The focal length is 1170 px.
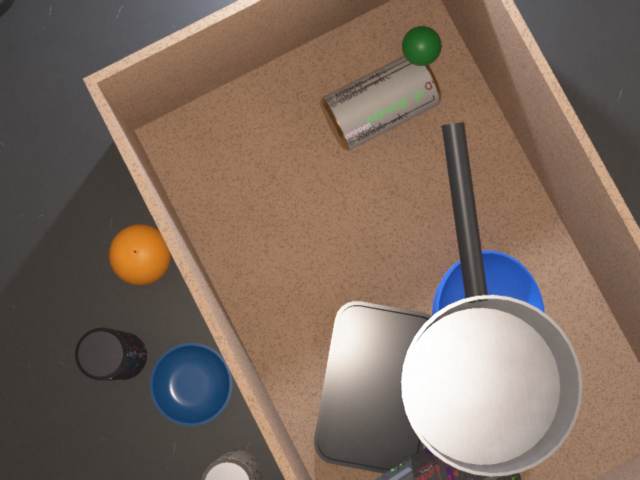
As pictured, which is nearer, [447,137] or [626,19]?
[447,137]

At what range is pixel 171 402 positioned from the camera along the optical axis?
4.244 ft

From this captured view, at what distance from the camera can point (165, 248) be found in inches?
50.16

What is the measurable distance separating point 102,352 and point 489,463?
406mm

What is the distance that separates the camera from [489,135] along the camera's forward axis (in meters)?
1.328

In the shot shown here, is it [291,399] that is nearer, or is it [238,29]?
[238,29]

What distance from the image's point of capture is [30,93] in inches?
52.83

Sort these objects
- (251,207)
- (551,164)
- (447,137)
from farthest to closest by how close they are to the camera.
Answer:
(251,207), (551,164), (447,137)

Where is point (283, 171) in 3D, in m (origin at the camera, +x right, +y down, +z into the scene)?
(-0.041, -0.078, 1.326)

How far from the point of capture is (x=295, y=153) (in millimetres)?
1328

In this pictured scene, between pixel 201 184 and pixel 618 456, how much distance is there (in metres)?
0.552

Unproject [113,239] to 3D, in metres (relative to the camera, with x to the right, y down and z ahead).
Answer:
(-0.226, -0.001, 1.283)

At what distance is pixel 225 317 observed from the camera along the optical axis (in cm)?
124.0

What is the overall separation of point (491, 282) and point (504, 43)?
0.270 m

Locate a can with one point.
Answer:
[380, 102]

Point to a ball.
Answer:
(421,46)

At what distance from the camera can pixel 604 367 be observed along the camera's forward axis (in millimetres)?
1297

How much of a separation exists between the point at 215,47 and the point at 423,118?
10.60 inches

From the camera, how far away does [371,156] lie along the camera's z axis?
52.22 inches
